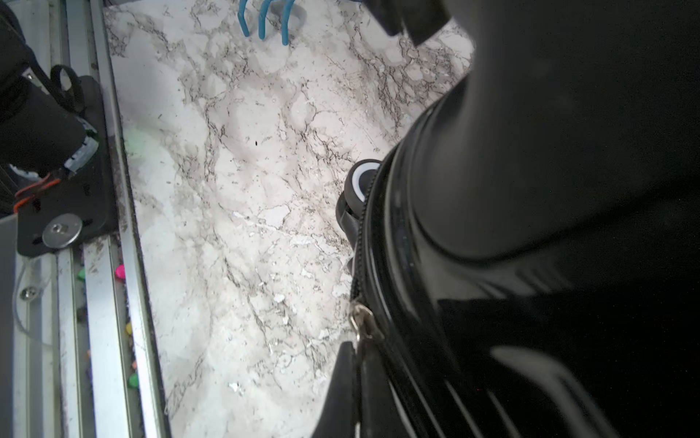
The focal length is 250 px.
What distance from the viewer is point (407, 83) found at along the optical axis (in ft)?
1.094

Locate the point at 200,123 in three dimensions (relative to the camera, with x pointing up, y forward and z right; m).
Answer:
(0.102, 0.284, -0.176)

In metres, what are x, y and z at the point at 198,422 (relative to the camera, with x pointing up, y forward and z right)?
(-0.141, 0.181, -0.114)

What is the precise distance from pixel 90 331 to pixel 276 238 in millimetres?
160

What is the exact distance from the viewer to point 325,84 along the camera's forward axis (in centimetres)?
32.3

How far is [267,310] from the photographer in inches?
8.38

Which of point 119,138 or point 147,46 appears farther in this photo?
point 147,46

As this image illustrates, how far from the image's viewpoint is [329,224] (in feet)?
0.810

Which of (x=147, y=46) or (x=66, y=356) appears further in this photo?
(x=147, y=46)

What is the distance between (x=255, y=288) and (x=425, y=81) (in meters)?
0.322

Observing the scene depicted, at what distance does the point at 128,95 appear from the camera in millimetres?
295

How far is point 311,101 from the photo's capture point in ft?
1.013

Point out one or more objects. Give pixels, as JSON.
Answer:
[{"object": "zipper band", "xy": [358, 246]}]

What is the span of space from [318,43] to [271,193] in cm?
23.5

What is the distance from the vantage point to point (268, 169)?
0.267 metres

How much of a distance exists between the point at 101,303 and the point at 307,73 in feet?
1.034

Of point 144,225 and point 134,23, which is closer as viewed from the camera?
point 144,225

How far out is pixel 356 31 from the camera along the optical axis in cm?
37.1
